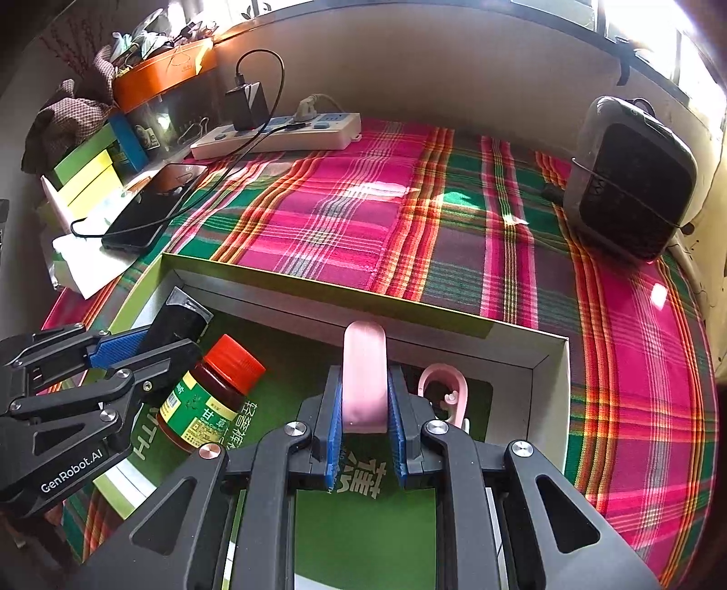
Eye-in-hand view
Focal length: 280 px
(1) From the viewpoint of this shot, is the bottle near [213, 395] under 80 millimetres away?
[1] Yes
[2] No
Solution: 2
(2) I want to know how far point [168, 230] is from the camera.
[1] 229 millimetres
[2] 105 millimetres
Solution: 1
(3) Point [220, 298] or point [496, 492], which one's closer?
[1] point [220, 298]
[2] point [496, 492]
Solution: 2
